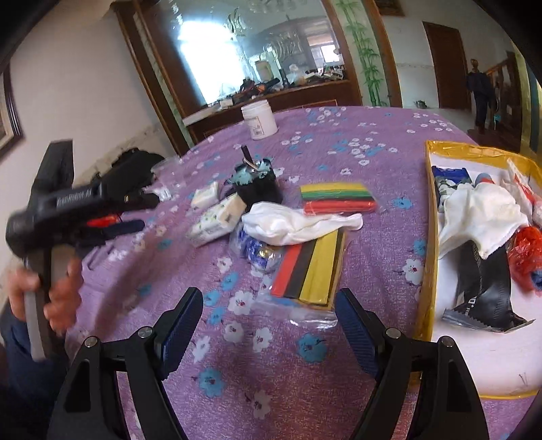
the patterned tissue pack at pixel <217, 220> long side (cm): 8.0
distance between the white jar at pixel <259, 120> and the patterned tissue pack at pixel <217, 220> (cm): 44.2
further back: the white jar at pixel <259, 120> or the patterned tissue pack at pixel <217, 220>: white jar
line length the yellow-rimmed box at pixel <432, 237> to the black gadget at pixel <259, 186> (cm): 19.8
the black gadget at pixel <259, 186> or the yellow-rimmed box at pixel <432, 237> farther away: black gadget
